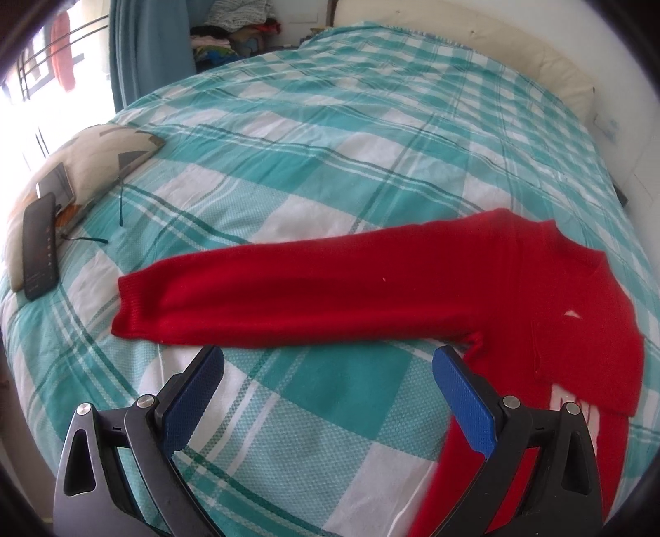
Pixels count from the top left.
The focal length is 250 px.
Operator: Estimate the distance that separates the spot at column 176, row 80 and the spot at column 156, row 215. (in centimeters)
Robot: around 158.8 cm
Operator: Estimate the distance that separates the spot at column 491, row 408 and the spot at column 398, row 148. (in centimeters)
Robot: around 35.0 cm
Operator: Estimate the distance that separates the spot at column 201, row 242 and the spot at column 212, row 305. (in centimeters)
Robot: around 7.7 cm
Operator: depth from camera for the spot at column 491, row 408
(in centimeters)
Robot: around 6.1 cm
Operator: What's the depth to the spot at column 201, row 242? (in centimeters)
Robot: around 23.4 cm
